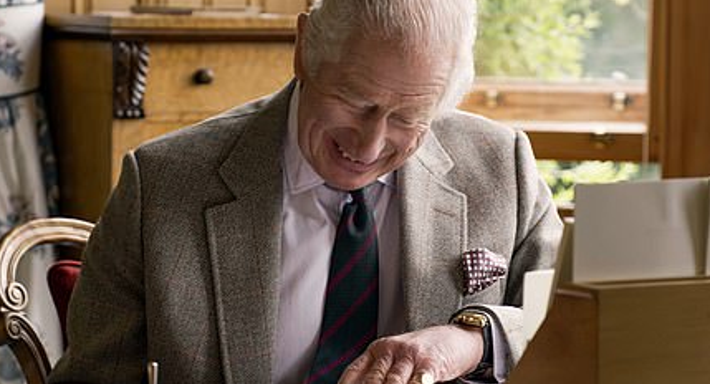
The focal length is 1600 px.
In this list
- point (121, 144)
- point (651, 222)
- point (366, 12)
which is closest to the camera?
point (651, 222)

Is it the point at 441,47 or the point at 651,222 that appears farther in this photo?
the point at 441,47

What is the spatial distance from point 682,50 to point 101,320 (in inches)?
80.7

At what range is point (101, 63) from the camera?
3.86 m

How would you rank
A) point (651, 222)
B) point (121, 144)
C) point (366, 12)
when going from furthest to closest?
point (121, 144)
point (366, 12)
point (651, 222)

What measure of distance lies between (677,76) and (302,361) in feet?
6.18

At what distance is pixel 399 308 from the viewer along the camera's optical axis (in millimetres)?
2370

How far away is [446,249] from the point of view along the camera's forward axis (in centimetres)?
241

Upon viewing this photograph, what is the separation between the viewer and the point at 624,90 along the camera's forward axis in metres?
4.16

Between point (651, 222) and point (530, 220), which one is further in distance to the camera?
point (530, 220)

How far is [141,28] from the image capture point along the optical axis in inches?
150

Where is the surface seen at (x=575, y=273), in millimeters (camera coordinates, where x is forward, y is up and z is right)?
(1552, -80, 214)

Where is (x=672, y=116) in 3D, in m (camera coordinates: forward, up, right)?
(3.94, 0.19, 0.79)

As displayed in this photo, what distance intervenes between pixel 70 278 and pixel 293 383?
1.70 feet

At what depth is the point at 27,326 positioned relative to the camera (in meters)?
2.66

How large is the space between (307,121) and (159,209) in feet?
0.82

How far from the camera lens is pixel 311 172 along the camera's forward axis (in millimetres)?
2391

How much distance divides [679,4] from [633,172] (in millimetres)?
480

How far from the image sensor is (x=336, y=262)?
237cm

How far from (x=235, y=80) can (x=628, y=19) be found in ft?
3.41

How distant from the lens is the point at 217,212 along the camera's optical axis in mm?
2333

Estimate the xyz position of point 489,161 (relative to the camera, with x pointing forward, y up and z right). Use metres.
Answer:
(2.51, 0.05, 0.21)

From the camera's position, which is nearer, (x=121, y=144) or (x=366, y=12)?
(x=366, y=12)
